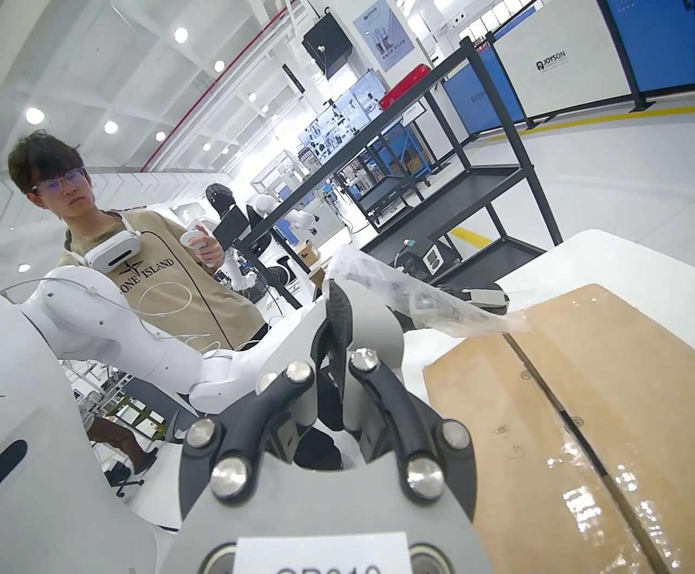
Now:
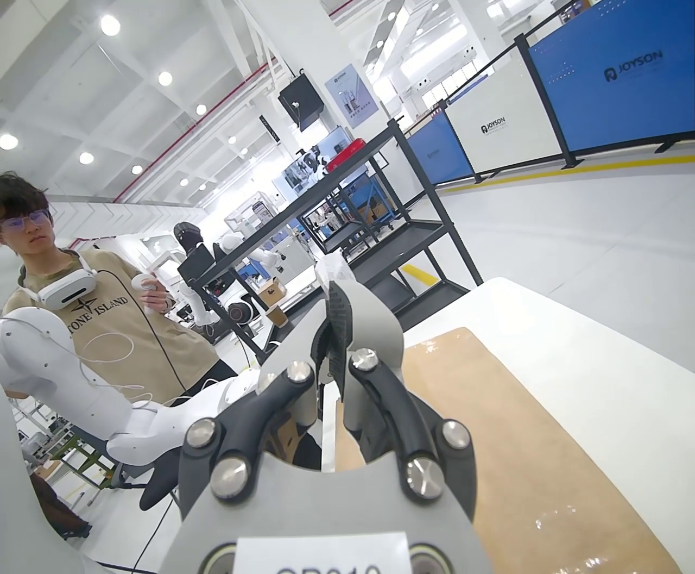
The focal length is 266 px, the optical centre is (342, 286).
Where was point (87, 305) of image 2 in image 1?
[134, 268]
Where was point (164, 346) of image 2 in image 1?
[213, 309]
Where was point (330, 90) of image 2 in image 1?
[360, 29]
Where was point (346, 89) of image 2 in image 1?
[378, 26]
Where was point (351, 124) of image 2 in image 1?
[383, 67]
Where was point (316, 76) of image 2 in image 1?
[344, 15]
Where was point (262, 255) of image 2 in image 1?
[297, 215]
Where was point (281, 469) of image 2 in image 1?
on the gripper
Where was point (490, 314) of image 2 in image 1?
[586, 272]
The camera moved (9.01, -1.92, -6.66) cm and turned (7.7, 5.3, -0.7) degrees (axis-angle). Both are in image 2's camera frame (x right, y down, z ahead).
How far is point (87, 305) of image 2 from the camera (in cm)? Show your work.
Match in image 1: (134, 268)
Lens distortion: too large to triangulate
Depth by eye ≈ 78.6 cm
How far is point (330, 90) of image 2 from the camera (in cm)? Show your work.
Match in image 1: (360, 29)
Lens distortion: too large to triangulate
Depth by eye ≈ 330.6 cm
